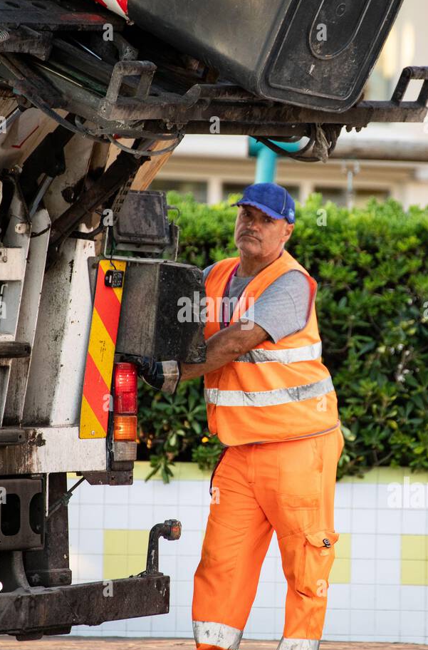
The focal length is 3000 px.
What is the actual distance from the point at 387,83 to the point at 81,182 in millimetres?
22009

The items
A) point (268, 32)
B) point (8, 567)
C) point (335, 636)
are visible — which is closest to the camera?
point (268, 32)

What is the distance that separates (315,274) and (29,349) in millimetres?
5997

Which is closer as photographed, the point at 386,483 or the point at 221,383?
the point at 221,383

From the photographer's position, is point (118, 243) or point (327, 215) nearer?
point (118, 243)

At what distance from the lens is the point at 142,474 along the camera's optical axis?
51.7ft

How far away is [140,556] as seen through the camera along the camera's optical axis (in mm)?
15540

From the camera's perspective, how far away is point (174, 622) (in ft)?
51.0

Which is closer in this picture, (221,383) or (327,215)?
(221,383)

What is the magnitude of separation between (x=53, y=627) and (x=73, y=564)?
570 centimetres

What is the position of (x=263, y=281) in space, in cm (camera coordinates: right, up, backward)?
(19, 17, -1152)

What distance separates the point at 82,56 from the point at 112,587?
212 centimetres

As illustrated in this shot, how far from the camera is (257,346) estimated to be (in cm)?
1129

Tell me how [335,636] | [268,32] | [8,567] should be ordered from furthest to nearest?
[335,636]
[8,567]
[268,32]

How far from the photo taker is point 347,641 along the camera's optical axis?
50.9 ft

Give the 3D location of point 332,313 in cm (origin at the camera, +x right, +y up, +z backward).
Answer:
(61, 6, -1557)

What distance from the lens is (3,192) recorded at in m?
10.0

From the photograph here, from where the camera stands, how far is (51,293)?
10.3m

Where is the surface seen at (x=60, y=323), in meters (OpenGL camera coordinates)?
(-0.53, 0.00, -10.33)

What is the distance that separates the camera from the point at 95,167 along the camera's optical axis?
10.4m

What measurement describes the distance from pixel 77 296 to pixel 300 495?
1247 mm

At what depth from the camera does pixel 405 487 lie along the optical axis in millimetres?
15721

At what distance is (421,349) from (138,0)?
23.1 feet
